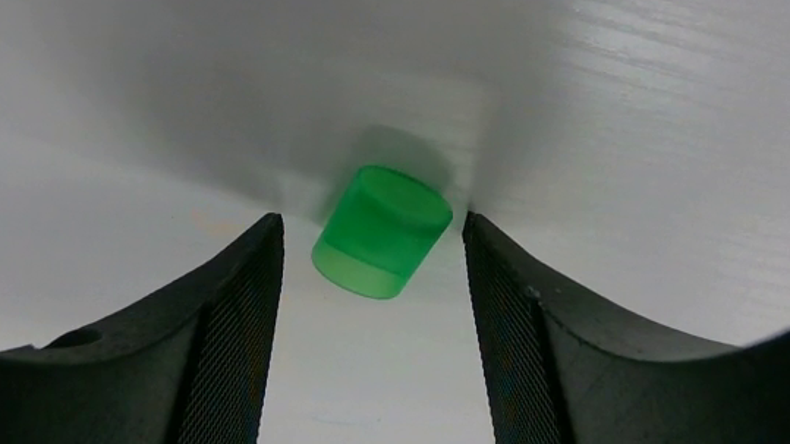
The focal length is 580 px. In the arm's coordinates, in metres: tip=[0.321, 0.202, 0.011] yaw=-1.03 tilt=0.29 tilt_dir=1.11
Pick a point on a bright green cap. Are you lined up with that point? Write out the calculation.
Bright green cap: pixel (387, 222)
Spot straight below the gripper: (372, 223)
Gap right in the picture ≈ 0.006 m
Gap up in the picture ≈ 0.009 m
Picture right, in the arm's axes = (cos(yaw), sin(yaw)) = (cos(-1.03), sin(-1.03)) = (0.515, -0.857)
Picture up, in the arm's axes = (-sin(yaw), cos(yaw)) = (0.857, 0.515)
Move = gap right × picture right + gap up × picture up = 0.006 × (0.515, -0.857) + 0.009 × (0.857, 0.515) = (0.011, -0.001) m
New position = tip + move = (0.321, 0.202) + (0.011, -0.001) = (0.332, 0.201) m
Distance to move = √(0.011² + (-0.001)²) = 0.011 m
Lined up (within 0.02 m)? 0.011 < 0.02, so yes
